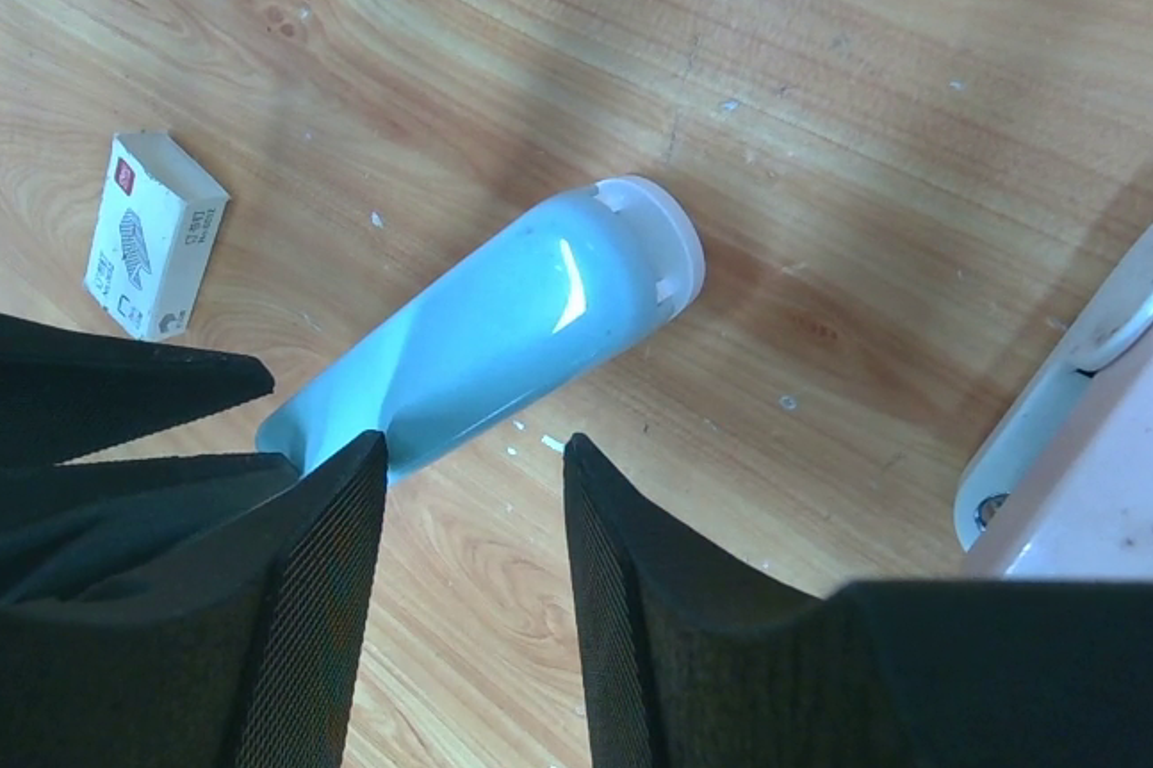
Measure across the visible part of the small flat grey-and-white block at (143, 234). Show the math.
Actual size ≈ 3.5 cm
Endpoints: (96, 224), (211, 249)
Size in pixels = √((211 - 96)² + (249 - 224)²) = 118 px
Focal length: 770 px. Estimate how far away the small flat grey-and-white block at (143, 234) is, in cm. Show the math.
Depth = focal length · actual size / size in pixels = 770 · 3.5 / 118 = 22.8 cm
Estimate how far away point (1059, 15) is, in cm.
10.9
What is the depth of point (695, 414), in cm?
15.8
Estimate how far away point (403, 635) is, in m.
0.229
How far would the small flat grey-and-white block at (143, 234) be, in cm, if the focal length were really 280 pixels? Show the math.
Depth = focal length · actual size / size in pixels = 280 · 3.5 / 118 = 8.3 cm
